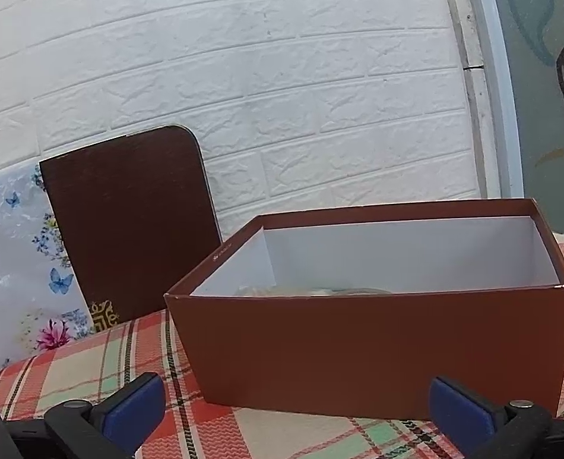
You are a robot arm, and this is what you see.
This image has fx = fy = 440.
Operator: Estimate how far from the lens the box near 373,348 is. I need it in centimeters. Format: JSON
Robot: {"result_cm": 25.8}
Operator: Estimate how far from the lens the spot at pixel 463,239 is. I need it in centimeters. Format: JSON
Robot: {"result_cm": 38.4}
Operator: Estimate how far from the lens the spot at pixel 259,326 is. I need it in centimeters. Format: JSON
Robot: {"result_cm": 28.7}
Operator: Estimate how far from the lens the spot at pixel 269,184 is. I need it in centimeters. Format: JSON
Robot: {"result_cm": 62.0}
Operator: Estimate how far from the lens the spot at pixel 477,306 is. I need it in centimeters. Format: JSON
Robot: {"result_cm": 22.2}
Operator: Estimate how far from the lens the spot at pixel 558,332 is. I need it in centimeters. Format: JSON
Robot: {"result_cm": 21.0}
